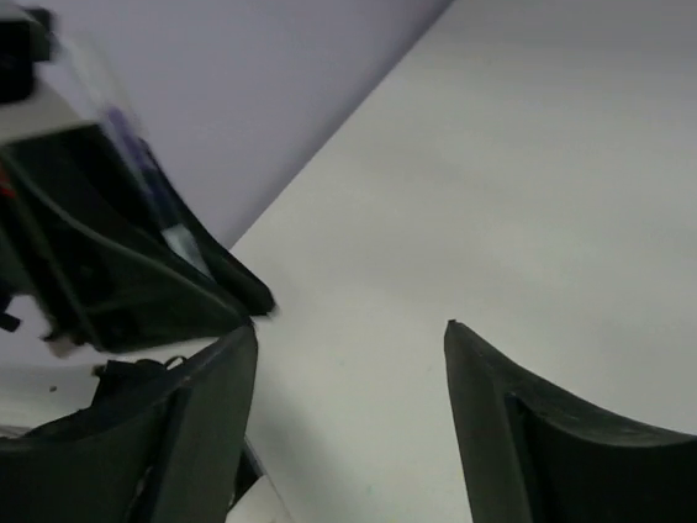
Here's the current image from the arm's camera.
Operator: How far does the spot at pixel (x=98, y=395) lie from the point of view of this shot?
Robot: 454 mm.
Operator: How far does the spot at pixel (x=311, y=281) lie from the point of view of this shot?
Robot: 616 mm.
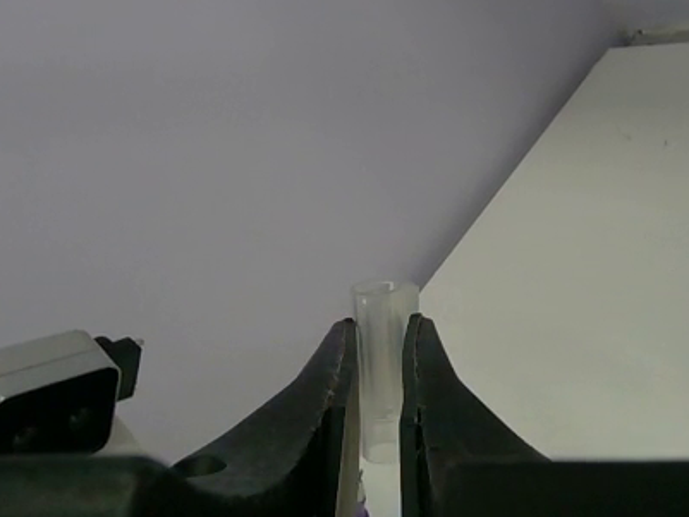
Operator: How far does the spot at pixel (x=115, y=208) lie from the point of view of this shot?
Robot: 635 mm.
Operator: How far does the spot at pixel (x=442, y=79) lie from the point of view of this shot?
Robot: 726 mm.
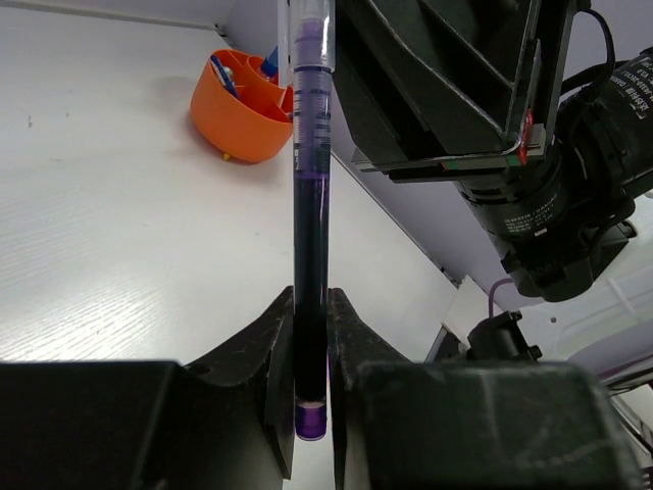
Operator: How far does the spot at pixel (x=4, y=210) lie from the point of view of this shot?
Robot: 344 mm.
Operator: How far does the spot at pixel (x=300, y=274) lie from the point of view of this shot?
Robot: 110 mm.
